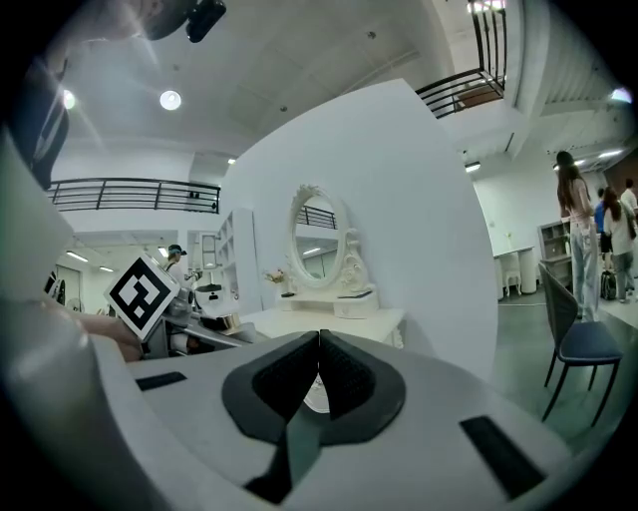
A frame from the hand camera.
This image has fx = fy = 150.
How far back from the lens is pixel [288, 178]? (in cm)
124cm
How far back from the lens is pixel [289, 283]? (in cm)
115cm
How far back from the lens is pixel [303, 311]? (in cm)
91cm
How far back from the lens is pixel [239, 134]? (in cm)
343cm
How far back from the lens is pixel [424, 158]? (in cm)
54cm
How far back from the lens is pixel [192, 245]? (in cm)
283cm
